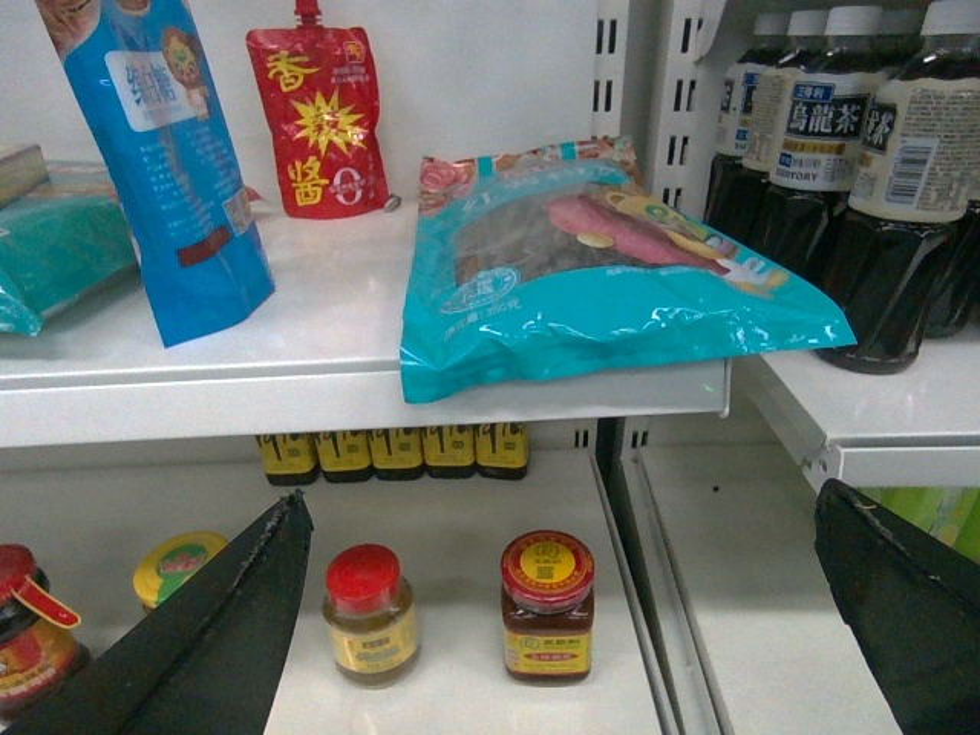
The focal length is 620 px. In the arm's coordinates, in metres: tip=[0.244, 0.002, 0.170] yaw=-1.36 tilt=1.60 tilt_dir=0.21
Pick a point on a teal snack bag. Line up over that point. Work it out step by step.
Teal snack bag: at (596, 282)
Spot straight below the gripper: below the image
Error right in the image ≈ 0.036 m
Error up in the image ≈ 0.202 m
Image right, in the arm's axes = (cos(yaw), sin(yaw)) = (cos(-1.36), sin(-1.36)) = (0.209, -0.978)
Image up, in the arm's axes = (-sin(yaw), cos(yaw)) = (0.978, 0.209)
Move = error right × image right + error up × image up = 0.036 × (0.209, -0.978) + 0.202 × (0.978, 0.209) = (0.205, 0.007) m
Target = tip + move = (0.244, 0.002) + (0.205, 0.007) = (0.449, 0.009) m
Length of the move = √(0.205² + 0.007²) = 0.205 m
Lined up before the move (within 0.02 m)? 0.205 ≥ 0.02, so no
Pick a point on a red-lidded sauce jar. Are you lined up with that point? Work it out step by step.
Red-lidded sauce jar: at (548, 605)
Spot straight below the gripper: below the image
Error right in the image ≈ 0.020 m
Error up in the image ≈ 0.229 m
Image right, in the arm's axes = (cos(yaw), sin(yaw)) = (cos(-1.36), sin(-1.36)) = (0.209, -0.978)
Image up, in the arm's axes = (-sin(yaw), cos(yaw)) = (0.978, 0.209)
Move = error right × image right + error up × image up = 0.020 × (0.209, -0.978) + 0.229 × (0.978, 0.209) = (0.228, 0.028) m
Target = tip + move = (0.244, 0.002) + (0.228, 0.028) = (0.472, 0.030) m
Length of the move = √(0.228² + 0.028²) = 0.230 m
Lined up (within 0.02 m)? 0.230 ≥ 0.02, so no
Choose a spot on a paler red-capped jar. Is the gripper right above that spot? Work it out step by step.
Paler red-capped jar: at (366, 611)
Spot straight below the gripper: below the image
Error right in the image ≈ -0.110 m
Error up in the image ≈ 0.231 m
Image right, in the arm's axes = (cos(yaw), sin(yaw)) = (cos(-1.36), sin(-1.36)) = (0.209, -0.978)
Image up, in the arm's axes = (-sin(yaw), cos(yaw)) = (0.978, 0.209)
Move = error right × image right + error up × image up = -0.110 × (0.209, -0.978) + 0.231 × (0.978, 0.209) = (0.203, 0.156) m
Target = tip + move = (0.244, 0.002) + (0.203, 0.156) = (0.447, 0.158) m
Length of the move = √(0.203² + 0.156²) = 0.256 m
Lined up (within 0.02 m)? 0.256 ≥ 0.02, so no
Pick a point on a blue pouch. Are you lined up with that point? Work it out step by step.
Blue pouch: at (163, 155)
Spot straight below the gripper: below the image
Error right in the image ≈ -0.171 m
Error up in the image ≈ 0.234 m
Image right, in the arm's axes = (cos(yaw), sin(yaw)) = (cos(-1.36), sin(-1.36)) = (0.209, -0.978)
Image up, in the arm's axes = (-sin(yaw), cos(yaw)) = (0.978, 0.209)
Move = error right × image right + error up × image up = -0.171 × (0.209, -0.978) + 0.234 × (0.978, 0.209) = (0.193, 0.216) m
Target = tip + move = (0.244, 0.002) + (0.193, 0.216) = (0.437, 0.218) m
Length of the move = √(0.193² + 0.216²) = 0.290 m
Lined up (within 0.02 m)? 0.290 ≥ 0.02, so no
